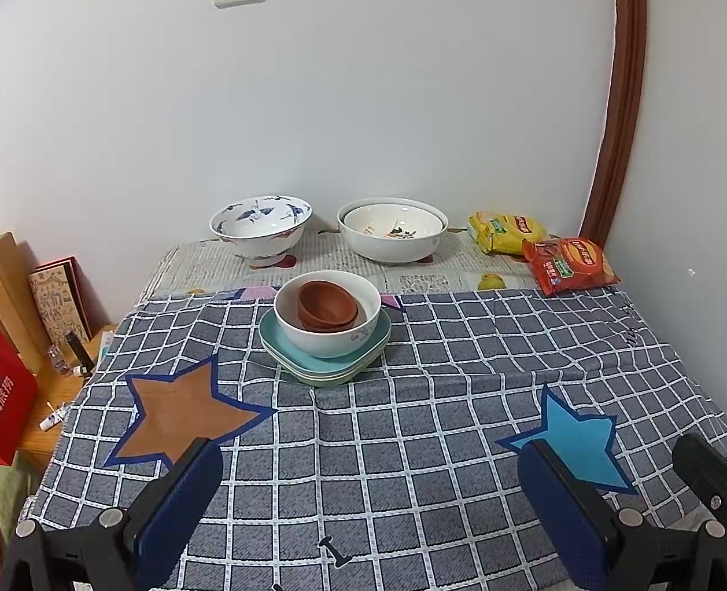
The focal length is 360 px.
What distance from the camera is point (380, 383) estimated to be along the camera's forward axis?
376mm

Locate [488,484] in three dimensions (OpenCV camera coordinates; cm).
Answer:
(12.1, 17.8, 29.1)

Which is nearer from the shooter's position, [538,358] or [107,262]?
[538,358]

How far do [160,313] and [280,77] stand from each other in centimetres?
46.3

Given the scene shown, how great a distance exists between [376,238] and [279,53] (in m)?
0.40

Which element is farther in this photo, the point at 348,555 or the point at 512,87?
the point at 512,87

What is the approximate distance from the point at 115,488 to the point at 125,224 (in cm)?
59.8

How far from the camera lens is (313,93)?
0.58m

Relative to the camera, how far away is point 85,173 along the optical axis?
56.7cm

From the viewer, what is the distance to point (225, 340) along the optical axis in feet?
1.47

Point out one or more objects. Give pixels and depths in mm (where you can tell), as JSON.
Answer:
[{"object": "grey checked cloth", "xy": [434, 390], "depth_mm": 372}, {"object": "wooden chair", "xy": [0, 280]}, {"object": "wide white bowl", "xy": [392, 229], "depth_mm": 702}, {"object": "blue-patterned bowl", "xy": [261, 228]}, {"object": "brown star", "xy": [180, 413], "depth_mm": 337}, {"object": "brown bowl", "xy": [325, 304], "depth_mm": 431}]

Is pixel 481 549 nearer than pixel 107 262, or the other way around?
pixel 481 549

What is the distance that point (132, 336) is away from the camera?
45.0 cm

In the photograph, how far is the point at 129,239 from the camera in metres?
0.67

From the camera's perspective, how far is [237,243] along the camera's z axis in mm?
542

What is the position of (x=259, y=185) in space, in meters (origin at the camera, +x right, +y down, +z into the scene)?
(-0.206, -0.223, 0.668)

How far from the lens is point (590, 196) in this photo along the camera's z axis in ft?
2.45

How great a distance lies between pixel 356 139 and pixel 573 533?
0.69 meters
